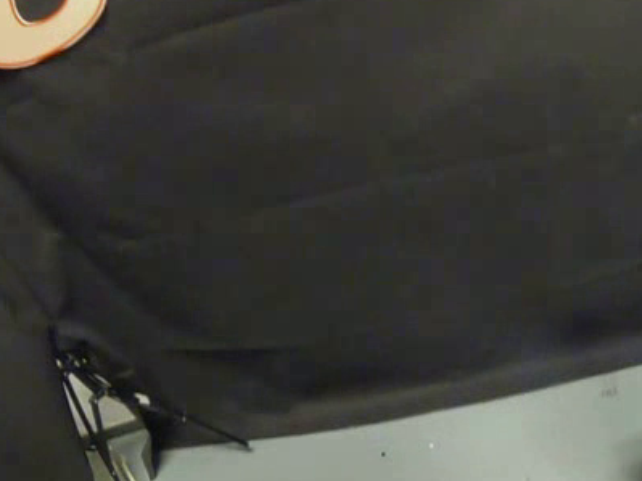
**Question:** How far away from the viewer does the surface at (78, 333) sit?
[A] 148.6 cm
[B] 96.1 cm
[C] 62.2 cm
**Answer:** [B] 96.1 cm

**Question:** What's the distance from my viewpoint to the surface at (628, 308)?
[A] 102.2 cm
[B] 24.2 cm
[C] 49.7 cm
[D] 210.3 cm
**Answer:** [A] 102.2 cm

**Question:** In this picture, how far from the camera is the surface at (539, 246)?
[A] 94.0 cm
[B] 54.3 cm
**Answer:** [A] 94.0 cm

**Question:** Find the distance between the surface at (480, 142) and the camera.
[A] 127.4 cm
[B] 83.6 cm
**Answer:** [B] 83.6 cm

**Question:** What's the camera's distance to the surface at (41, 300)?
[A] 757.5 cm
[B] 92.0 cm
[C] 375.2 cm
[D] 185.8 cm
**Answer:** [B] 92.0 cm

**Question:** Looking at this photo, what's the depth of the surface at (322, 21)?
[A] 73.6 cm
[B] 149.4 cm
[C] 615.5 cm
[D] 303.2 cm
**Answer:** [A] 73.6 cm

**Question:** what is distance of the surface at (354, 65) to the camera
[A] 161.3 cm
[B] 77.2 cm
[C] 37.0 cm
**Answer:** [B] 77.2 cm

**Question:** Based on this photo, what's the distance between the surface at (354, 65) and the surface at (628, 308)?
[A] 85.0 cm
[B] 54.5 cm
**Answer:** [A] 85.0 cm

